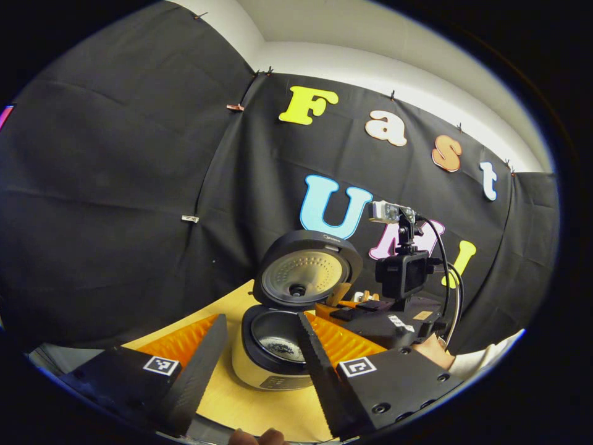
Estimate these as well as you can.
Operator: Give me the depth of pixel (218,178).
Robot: 38 inches or so.
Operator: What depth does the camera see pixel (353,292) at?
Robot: Somewhere near 36 inches.
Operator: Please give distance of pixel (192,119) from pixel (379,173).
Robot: My estimate is 36 inches.
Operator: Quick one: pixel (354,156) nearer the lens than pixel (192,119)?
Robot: no
